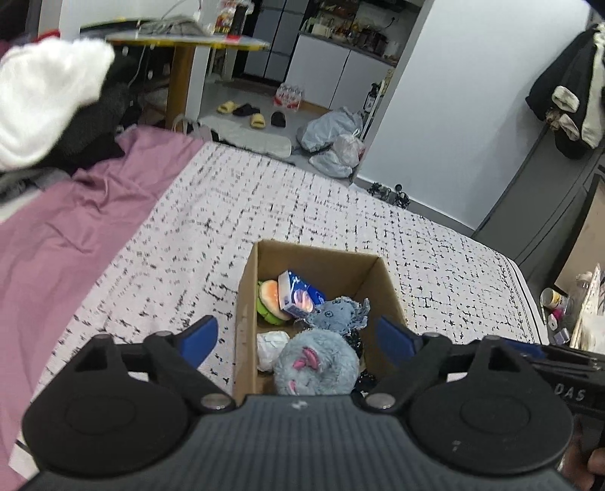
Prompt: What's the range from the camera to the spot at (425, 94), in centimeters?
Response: About 118.6 centimeters.

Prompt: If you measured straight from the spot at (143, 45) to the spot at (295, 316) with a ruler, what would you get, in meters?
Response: About 1.277 meters, straight-line.

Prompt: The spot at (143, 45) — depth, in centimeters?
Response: The spot at (143, 45) sits about 82.4 centimeters away.

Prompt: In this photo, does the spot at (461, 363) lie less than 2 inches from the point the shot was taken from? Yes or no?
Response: no

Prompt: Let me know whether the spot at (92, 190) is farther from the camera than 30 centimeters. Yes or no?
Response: yes

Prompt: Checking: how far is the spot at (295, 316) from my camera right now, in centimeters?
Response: It's roughly 31.1 centimeters from the lens.

